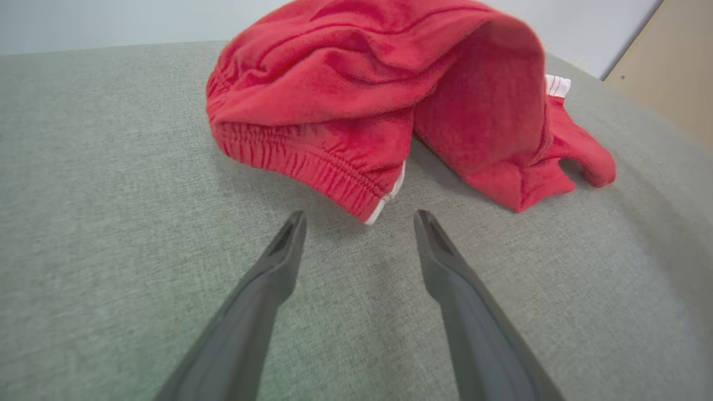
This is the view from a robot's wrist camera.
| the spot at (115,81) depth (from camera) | 174mm |
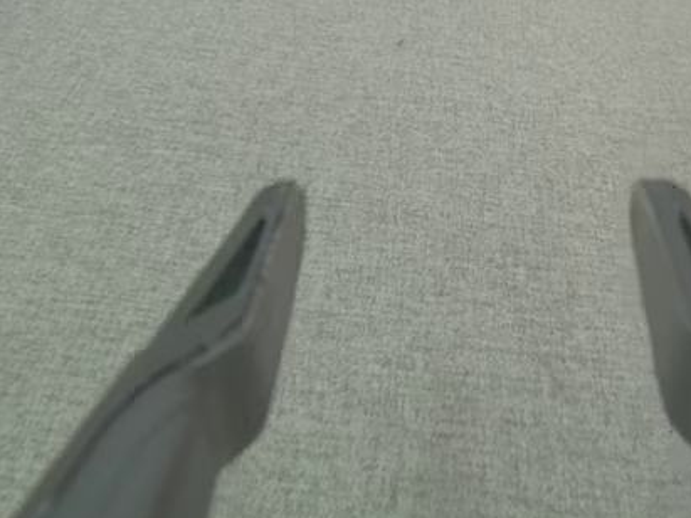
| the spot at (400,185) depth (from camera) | 215mm |
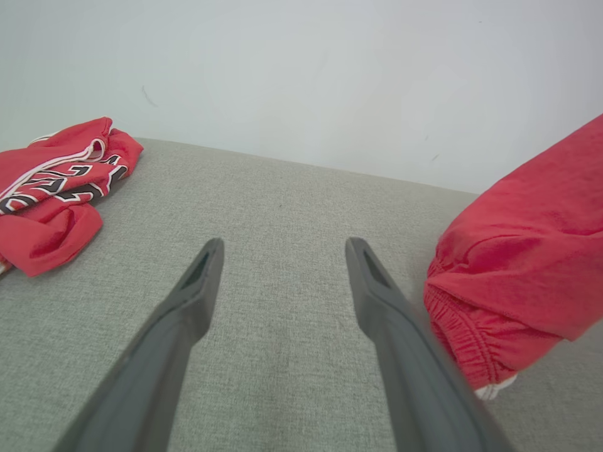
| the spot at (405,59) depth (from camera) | 520mm |
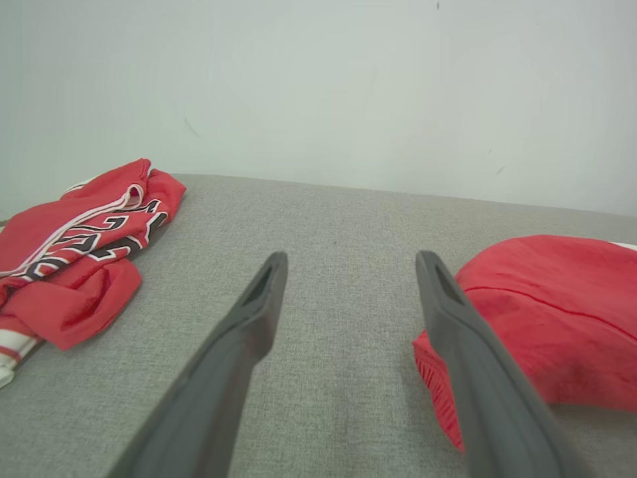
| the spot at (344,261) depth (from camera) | 263mm |
